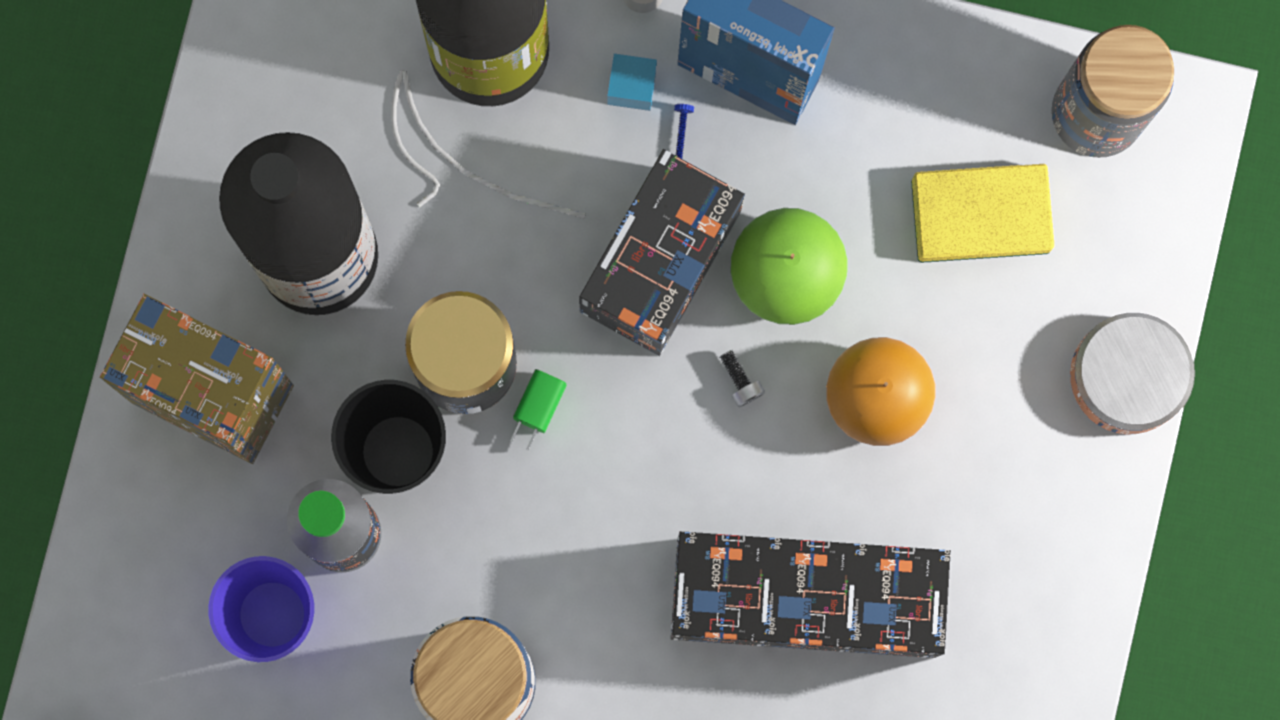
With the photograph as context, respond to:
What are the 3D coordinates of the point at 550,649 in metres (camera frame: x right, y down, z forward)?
(-0.064, 0.206, 2.342)

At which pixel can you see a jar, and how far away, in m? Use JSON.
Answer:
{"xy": [1113, 91], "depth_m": 2.247}

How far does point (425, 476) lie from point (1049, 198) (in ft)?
1.63

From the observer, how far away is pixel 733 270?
232.9cm

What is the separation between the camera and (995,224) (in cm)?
235.9

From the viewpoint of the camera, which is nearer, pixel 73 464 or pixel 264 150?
pixel 264 150

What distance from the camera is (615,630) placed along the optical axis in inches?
92.29

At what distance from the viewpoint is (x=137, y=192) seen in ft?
10.21

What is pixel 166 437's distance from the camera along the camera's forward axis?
92.87 inches

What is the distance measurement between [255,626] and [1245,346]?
1.16 m

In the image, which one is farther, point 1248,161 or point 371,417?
point 1248,161

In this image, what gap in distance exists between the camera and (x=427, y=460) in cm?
235.5

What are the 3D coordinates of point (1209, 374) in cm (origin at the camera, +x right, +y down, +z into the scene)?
(53.7, 1.4, 309.8)

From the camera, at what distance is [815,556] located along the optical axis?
7.477ft

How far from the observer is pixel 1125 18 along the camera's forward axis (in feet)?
10.31

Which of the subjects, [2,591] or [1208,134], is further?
[2,591]

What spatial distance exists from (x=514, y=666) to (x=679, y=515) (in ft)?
0.73

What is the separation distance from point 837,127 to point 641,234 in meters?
0.19
